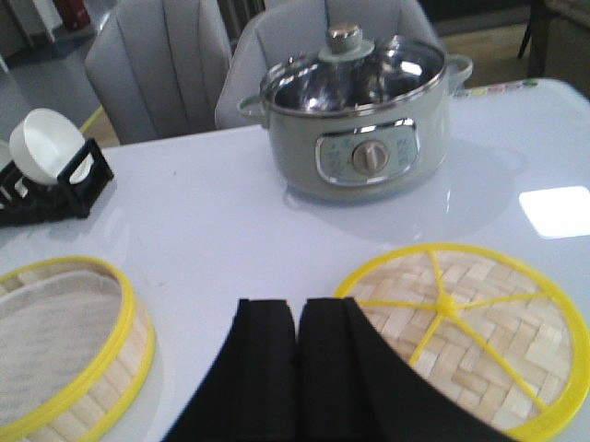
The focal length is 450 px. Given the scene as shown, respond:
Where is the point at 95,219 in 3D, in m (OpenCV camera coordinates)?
(-0.293, 0.014, 0.681)

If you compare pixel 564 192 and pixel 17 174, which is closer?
pixel 564 192

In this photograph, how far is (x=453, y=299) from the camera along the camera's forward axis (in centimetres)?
39.2

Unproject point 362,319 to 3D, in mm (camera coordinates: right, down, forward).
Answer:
(16, 24, 101)

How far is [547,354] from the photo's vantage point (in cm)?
35.6

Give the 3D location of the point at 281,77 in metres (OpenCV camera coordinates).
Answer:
(-0.013, -0.174, 0.597)

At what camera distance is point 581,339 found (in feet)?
1.202

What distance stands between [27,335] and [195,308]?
17.1 centimetres

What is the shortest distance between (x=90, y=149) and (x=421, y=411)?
2.414 feet

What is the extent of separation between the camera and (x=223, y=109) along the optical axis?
0.893 m

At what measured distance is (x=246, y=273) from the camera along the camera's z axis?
20.81 inches

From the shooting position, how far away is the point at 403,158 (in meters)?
0.531

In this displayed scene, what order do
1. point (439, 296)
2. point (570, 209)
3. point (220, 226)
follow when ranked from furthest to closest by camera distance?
point (220, 226) > point (570, 209) > point (439, 296)

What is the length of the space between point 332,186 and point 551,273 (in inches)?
9.87

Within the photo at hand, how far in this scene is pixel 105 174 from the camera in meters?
0.754

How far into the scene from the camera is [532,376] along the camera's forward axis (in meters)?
0.344

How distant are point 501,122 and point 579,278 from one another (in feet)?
1.055

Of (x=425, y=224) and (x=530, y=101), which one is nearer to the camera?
(x=425, y=224)

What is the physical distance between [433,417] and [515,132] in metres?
0.678

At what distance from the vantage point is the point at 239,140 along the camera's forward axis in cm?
80.3

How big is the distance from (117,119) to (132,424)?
1246 millimetres

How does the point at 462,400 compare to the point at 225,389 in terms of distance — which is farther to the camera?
the point at 462,400

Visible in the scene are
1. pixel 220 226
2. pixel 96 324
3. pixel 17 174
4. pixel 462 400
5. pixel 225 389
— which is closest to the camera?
pixel 225 389
